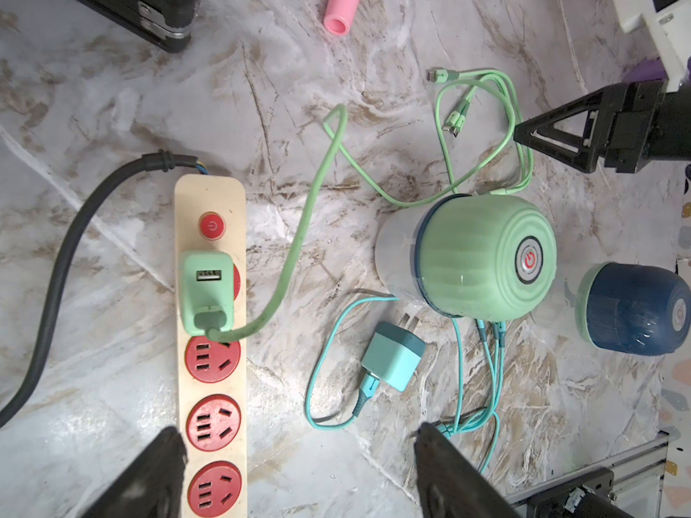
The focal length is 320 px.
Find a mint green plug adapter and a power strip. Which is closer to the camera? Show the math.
Mint green plug adapter: at (206, 278), depth ≈ 16.6 cm
Power strip: at (208, 199), depth ≈ 20.8 cm
Depths: 16.6 < 20.8
Closer to the camera: mint green plug adapter
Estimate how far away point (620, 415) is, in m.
0.508
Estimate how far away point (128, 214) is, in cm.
21.5
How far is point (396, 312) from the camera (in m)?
0.313
